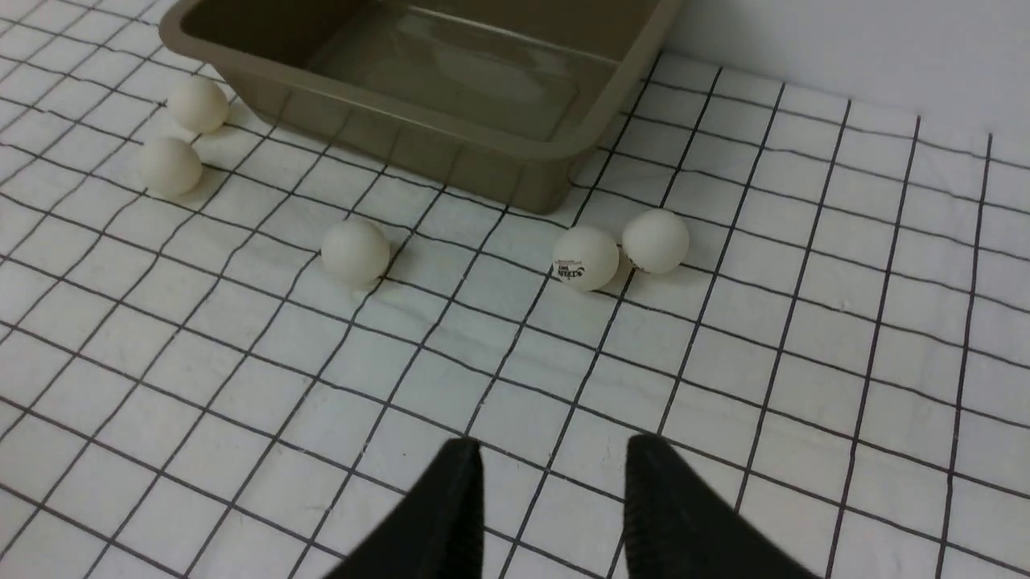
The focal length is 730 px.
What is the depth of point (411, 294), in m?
0.448
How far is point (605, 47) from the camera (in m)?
0.567
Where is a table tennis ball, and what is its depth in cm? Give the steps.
Pixel: (584, 256)
Opposite edges: (556, 243), (615, 272)
Size in the image = sqrt((615 - 556)^2 + (272 - 243)^2) = 66 px
True size: about 3.9 cm
Depth = focal length * true size / size in the image = 730 * 3.9 / 66 = 43.1 cm
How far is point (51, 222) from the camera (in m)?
0.492
